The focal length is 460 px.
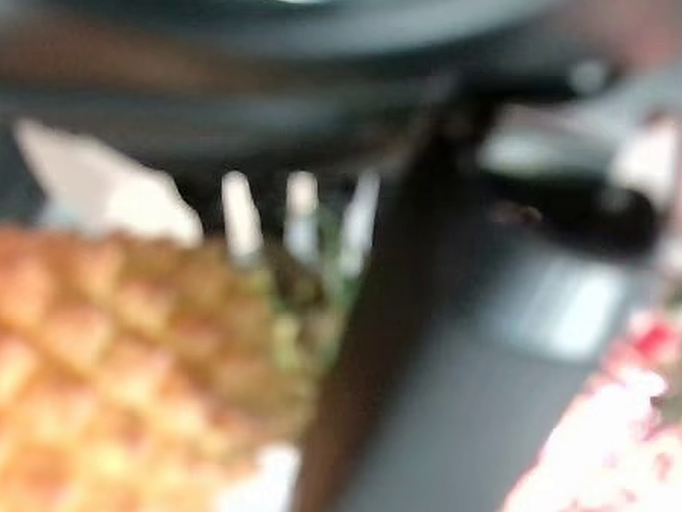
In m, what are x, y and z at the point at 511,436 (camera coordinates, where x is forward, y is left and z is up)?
(0.078, -0.029, -0.031)

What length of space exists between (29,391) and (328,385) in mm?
67

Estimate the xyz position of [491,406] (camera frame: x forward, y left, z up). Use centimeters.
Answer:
(7.3, -2.4, -2.4)

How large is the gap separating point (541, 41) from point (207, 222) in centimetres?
11.0

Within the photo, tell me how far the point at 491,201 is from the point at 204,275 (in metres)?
0.096

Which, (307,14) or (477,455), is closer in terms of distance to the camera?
(307,14)

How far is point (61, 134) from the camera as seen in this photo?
69mm

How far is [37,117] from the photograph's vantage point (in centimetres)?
6.3

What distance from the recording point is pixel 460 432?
78 mm

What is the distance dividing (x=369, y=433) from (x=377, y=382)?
1.4cm

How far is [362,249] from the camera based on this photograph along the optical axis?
148 millimetres

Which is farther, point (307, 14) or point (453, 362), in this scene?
point (453, 362)

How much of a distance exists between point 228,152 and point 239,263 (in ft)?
0.232

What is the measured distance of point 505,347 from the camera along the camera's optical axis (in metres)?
0.061

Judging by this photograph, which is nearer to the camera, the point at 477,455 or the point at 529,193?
the point at 529,193

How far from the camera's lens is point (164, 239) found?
5.03 inches

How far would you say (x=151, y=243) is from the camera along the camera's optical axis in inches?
4.88

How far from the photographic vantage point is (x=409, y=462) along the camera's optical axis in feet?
0.283

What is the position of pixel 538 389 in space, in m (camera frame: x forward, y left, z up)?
(0.069, -0.029, -0.020)

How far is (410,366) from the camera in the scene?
0.236 ft
